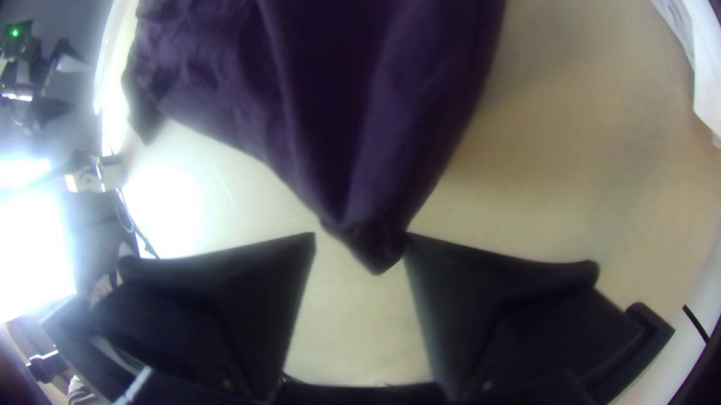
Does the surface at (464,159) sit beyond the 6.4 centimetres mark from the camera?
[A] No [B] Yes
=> B
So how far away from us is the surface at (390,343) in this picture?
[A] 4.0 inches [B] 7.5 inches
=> B
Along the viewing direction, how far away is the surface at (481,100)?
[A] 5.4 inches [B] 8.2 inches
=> A
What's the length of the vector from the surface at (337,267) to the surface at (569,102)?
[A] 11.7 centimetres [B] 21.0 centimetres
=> B
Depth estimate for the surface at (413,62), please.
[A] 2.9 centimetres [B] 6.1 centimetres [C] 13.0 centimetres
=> C
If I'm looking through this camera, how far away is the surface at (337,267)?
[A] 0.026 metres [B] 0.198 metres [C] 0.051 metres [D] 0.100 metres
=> B
